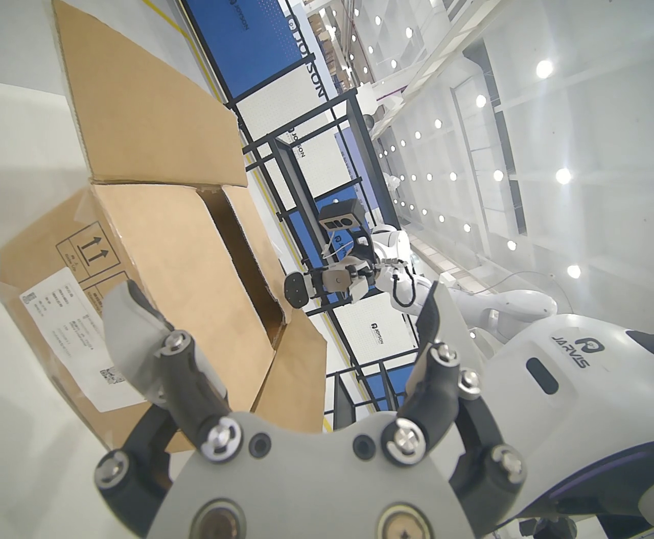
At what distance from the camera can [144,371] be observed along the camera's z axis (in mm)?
77

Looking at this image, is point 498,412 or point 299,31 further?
point 299,31

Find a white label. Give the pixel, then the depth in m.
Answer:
(67, 332), 0.196 m

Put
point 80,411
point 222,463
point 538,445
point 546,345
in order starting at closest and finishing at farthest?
point 222,463
point 80,411
point 538,445
point 546,345

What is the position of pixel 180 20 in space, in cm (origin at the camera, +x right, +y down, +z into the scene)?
(-144.5, -277.5, 242.3)

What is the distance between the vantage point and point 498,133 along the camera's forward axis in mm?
4033

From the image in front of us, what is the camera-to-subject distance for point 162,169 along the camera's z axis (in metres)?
0.20

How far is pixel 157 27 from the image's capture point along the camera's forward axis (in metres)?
1.91

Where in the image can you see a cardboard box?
(43, 276)

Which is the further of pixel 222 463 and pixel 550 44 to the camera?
pixel 550 44

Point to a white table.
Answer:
[36, 127]

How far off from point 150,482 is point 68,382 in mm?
242

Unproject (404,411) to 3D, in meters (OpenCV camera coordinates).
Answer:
(0.026, 0.039, 0.067)

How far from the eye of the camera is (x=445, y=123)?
15.956 ft

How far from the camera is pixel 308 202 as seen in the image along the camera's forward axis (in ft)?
4.33

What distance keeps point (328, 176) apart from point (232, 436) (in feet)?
10.76

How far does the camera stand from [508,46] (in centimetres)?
324.2

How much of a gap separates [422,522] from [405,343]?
13.339 feet

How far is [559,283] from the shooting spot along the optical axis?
412.8 centimetres

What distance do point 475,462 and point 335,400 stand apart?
1.75 meters
